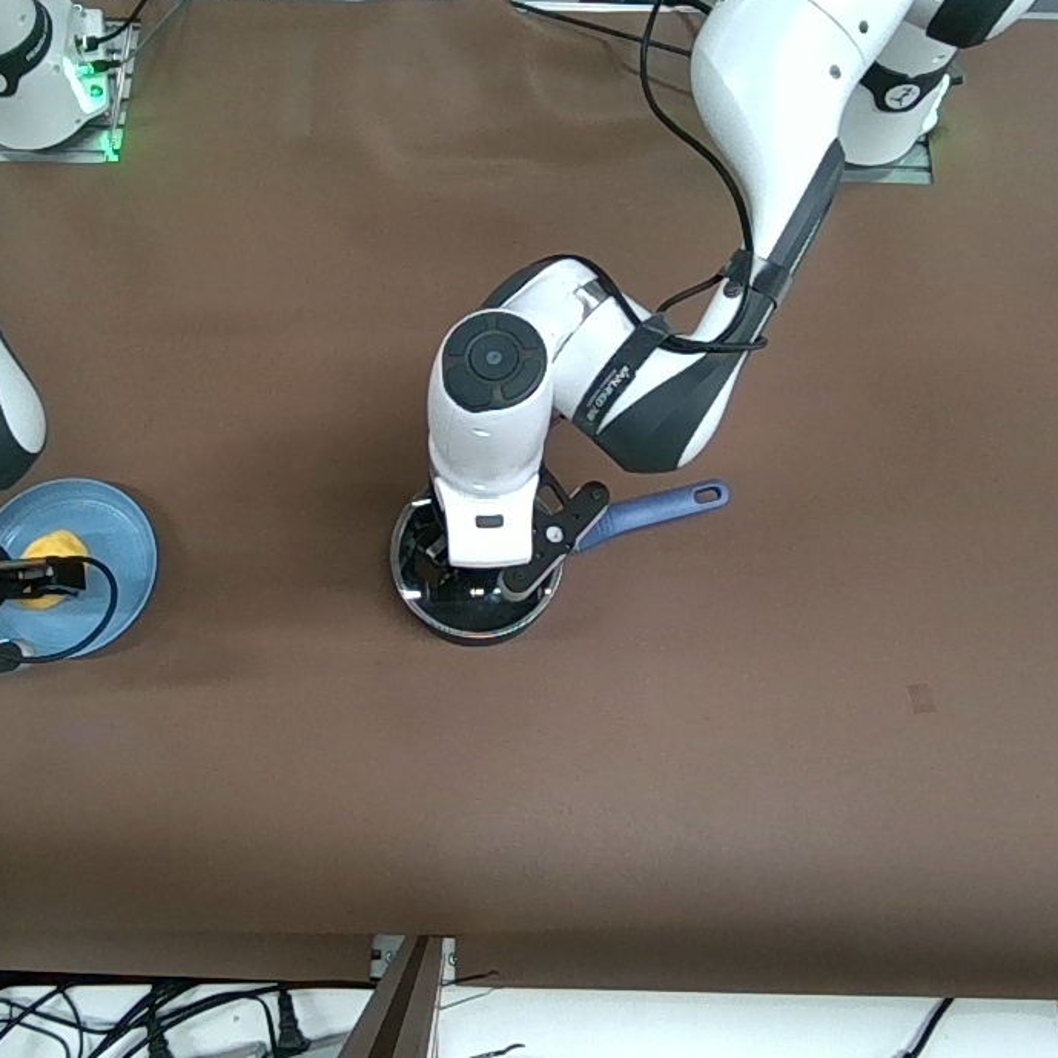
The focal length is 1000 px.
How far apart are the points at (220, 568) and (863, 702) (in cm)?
69.4
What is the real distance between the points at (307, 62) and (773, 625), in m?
0.90
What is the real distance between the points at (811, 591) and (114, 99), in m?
1.04
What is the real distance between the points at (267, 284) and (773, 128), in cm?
69.5
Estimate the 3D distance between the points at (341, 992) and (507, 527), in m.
0.51
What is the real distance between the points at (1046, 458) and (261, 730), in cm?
91.6
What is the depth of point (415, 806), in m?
1.01
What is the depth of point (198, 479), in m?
1.12
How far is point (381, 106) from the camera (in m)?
1.27
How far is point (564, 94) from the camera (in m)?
1.27
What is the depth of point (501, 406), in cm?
63.9
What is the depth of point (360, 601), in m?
1.07
